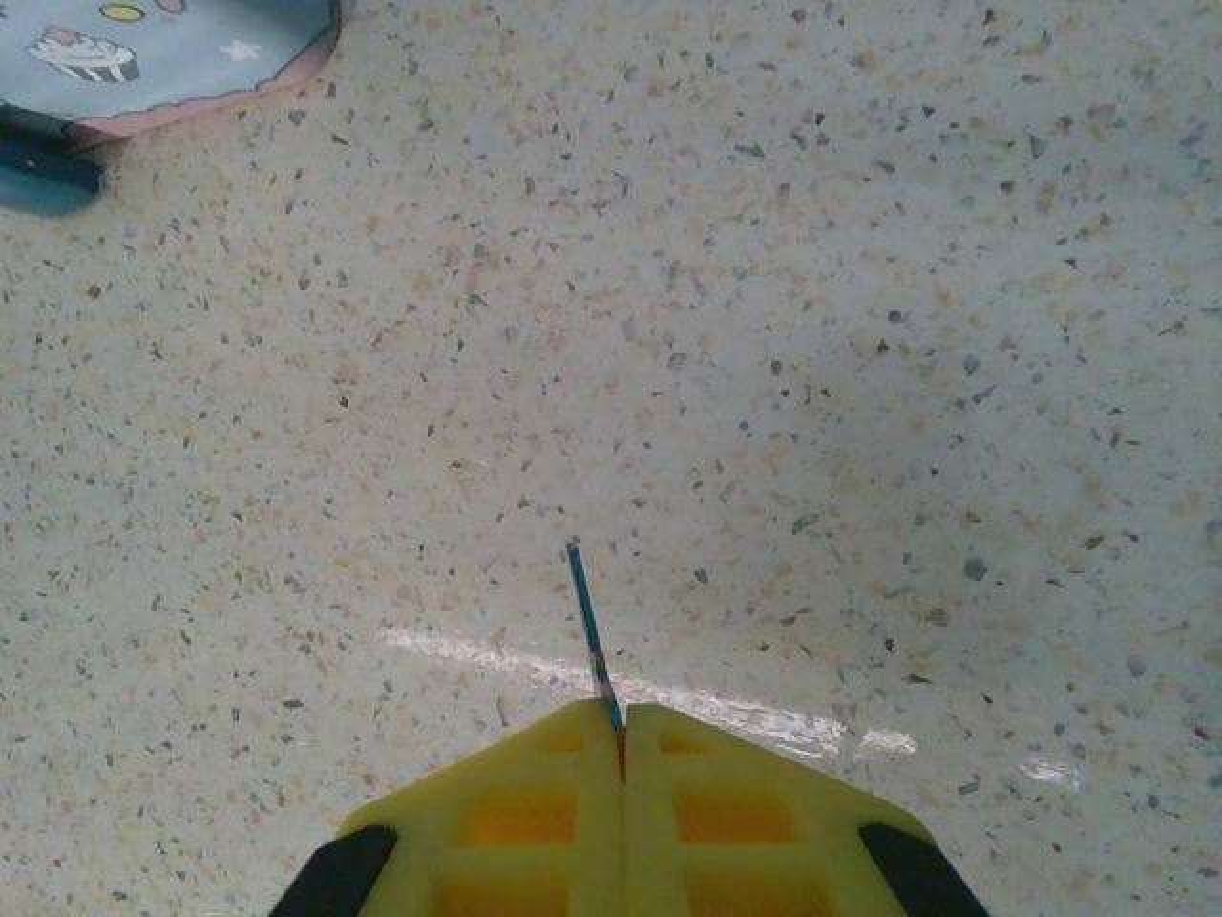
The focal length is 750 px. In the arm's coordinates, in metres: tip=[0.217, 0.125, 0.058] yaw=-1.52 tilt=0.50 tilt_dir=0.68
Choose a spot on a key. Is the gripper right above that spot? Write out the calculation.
Key: at (587, 621)
Going straight down, the gripper lands at: (704, 633)
Gap right in the image ≈ -0.023 m
Gap up in the image ≈ 0.001 m
Image right, in the arm's axes = (cos(yaw), sin(yaw)) = (cos(-1.52), sin(-1.52)) = (0.051, -0.999)
Image up, in the arm's axes = (-sin(yaw), cos(yaw)) = (0.999, 0.051)
Move = gap right × image right + gap up × image up = -0.023 × (0.051, -0.999) + 0.001 × (0.999, 0.051) = (0.000, 0.023) m
Target = tip + move = (0.217, 0.125) + (0.000, 0.023) = (0.217, 0.148) m
Distance to move = √(0.000² + 0.023²) = 0.023 m
Lined up (within 0.02 m)? 0.023 ≥ 0.02, so no
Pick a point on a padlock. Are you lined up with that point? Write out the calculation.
Padlock: at (39, 169)
Going straight down, the gripper lands at: (704, 633)
Gap right in the image ≈ -0.147 m
Gap up in the image ≈ 0.098 m
Image right, in the arm's axes = (cos(yaw), sin(yaw)) = (cos(-1.52), sin(-1.52)) = (0.051, -0.999)
Image up, in the arm's axes = (-sin(yaw), cos(yaw)) = (0.999, 0.051)
Move = gap right × image right + gap up × image up = -0.147 × (0.051, -0.999) + 0.098 × (0.999, 0.051) = (0.090, 0.152) m
Target = tip + move = (0.217, 0.125) + (0.090, 0.152) = (0.307, 0.277) m
Distance to move = √(0.090² + 0.152²) = 0.177 m
Lined up (within 0.02 m)? 0.177 ≥ 0.02, so no
